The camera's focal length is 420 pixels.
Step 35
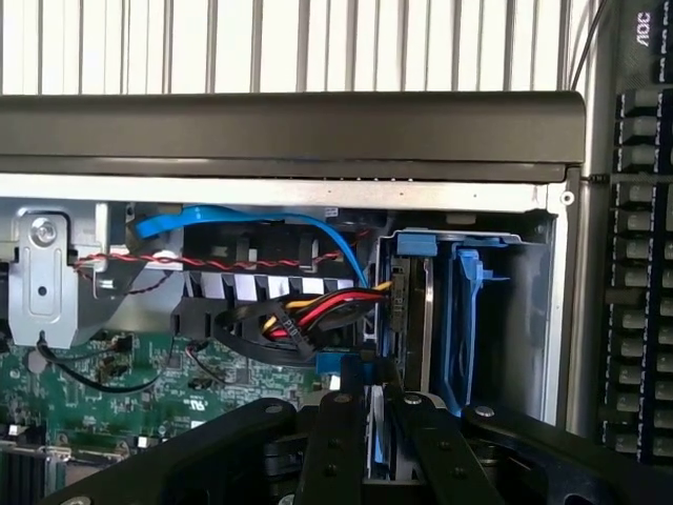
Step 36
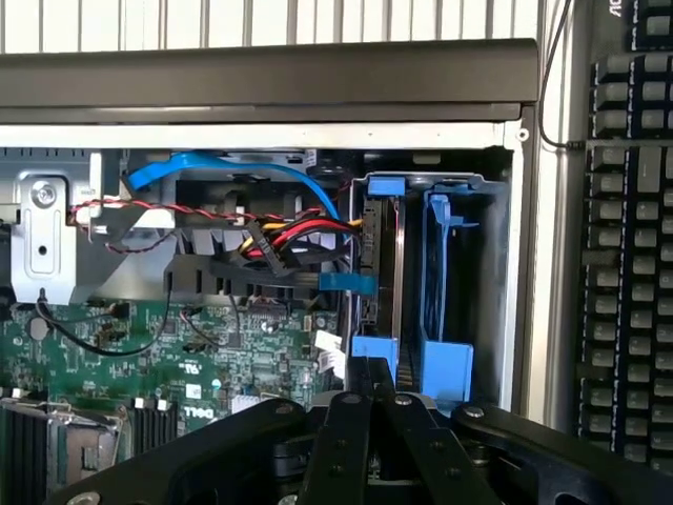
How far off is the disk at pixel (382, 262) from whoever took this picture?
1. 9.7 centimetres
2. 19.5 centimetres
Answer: 2
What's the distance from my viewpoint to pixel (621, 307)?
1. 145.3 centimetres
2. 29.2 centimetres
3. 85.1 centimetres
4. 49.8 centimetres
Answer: 2
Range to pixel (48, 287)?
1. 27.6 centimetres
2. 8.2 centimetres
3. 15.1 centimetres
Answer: 1
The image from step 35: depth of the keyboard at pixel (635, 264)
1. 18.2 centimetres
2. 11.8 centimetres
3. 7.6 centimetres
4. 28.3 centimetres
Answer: 4
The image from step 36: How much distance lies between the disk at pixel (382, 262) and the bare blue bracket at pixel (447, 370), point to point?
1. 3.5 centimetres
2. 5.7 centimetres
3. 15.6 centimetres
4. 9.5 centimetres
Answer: 2
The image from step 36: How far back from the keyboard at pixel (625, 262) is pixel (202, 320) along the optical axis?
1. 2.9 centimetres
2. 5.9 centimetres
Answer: 2
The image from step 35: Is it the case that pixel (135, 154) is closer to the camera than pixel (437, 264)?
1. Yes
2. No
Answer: 1
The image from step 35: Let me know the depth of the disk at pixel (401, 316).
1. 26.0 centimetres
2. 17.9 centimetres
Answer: 2
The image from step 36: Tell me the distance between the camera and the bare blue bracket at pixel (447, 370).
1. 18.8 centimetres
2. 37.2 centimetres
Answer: 1
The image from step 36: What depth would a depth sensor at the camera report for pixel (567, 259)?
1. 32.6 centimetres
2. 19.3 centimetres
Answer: 1
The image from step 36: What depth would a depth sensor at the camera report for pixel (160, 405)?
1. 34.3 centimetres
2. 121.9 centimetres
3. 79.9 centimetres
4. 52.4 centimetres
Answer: 1
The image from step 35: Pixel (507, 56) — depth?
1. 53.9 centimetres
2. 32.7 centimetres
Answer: 2
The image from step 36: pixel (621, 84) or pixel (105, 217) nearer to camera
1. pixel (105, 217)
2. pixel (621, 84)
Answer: 1
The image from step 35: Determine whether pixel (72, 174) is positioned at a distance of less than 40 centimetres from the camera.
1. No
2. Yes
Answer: 2
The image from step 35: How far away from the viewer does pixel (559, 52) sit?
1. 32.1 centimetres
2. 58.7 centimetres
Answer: 1
